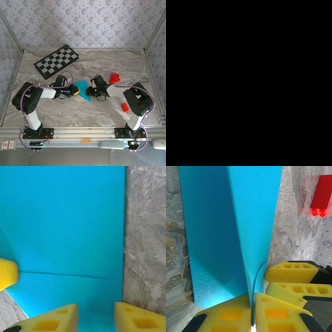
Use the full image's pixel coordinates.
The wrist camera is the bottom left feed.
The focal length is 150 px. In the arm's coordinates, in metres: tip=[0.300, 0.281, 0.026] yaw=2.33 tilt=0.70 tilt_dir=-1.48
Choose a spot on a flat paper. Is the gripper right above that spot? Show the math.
Flat paper: at (60, 231)
Going straight down, the gripper lands at: (102, 306)
Offset right in the image ≈ -0.030 m
Offset up in the image ≈ 0.052 m
Image right, in the arm's axes = (cos(yaw), sin(yaw)) = (cos(2.33), sin(2.33)) = (-0.688, 0.725)
Image up, in the arm's axes = (-sin(yaw), cos(yaw)) = (-0.725, -0.688)
Move = offset right × image right + offset up × image up = -0.030 × (-0.688, 0.725) + 0.052 × (-0.725, -0.688) = (-0.017, -0.058) m
Goal = tip + move = (0.300, 0.281) + (-0.017, -0.058) = (0.283, 0.223) m
Distance to move = √((-0.017)² + (-0.058)²) = 0.060 m
Lined up (within 0.02 m)? 0.060 ≥ 0.02, so no
